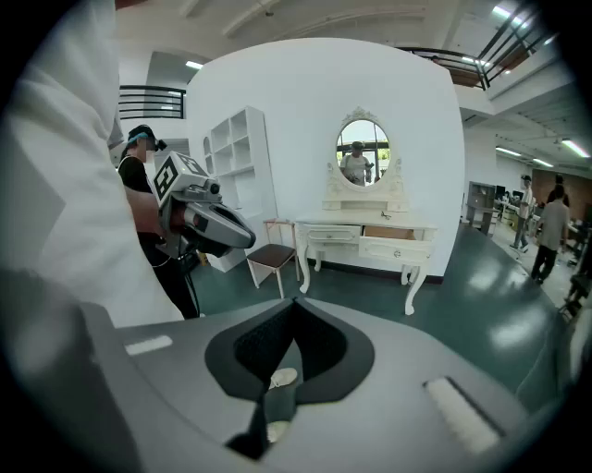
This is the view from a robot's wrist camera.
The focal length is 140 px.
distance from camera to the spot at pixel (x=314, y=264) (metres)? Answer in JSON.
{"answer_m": 1.749}

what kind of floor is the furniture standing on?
a shiny dark green floor

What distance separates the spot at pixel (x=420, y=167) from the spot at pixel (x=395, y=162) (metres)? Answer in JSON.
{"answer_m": 0.212}

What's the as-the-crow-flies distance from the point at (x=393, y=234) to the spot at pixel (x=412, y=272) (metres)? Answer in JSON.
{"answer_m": 0.636}

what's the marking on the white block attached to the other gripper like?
it's a black and white square pattern, like a printed fiducial marker.

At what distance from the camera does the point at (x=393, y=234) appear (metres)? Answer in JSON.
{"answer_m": 0.852}

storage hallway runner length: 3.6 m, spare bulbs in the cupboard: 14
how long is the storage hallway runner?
the storage hallway runner is 3.6 m long.

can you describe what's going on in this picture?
a fisheye view over a gripper shows a cream vanity with an oval mirror against a white wall, with a chair and a white shelf unit to its left. another gripper with a marker block is held up on the left, and a few people are standing around the room.

